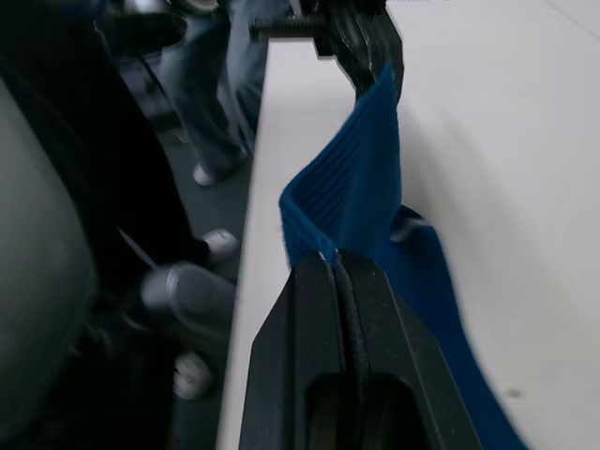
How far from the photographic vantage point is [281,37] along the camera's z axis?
231 millimetres

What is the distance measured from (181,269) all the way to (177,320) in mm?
58

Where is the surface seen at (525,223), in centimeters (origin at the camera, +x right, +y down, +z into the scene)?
(16.0, 0.0, 25.7)

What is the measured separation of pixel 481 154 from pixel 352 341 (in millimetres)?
298

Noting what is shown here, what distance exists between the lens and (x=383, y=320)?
65 mm

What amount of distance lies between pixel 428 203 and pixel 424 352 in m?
0.240

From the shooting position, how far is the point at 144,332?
0.382m

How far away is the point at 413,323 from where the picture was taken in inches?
2.63

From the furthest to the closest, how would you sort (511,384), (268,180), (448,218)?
1. (268,180)
2. (448,218)
3. (511,384)

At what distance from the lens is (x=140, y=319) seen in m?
0.390

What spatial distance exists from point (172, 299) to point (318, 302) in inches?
14.65

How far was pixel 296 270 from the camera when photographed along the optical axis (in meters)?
0.076

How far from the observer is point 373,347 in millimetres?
59

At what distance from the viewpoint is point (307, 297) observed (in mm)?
68

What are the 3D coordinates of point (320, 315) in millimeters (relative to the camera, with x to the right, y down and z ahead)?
(4, 16, 65)

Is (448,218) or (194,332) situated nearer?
(448,218)

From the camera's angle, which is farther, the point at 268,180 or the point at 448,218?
the point at 268,180

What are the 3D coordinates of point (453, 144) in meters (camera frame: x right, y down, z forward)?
(0.137, -0.070, 0.324)

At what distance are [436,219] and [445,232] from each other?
0.014 metres

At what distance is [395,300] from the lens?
2.75 inches

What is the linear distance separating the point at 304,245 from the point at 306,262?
25mm

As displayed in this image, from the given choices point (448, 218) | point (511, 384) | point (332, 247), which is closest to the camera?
point (332, 247)

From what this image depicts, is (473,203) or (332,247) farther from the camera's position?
(473,203)
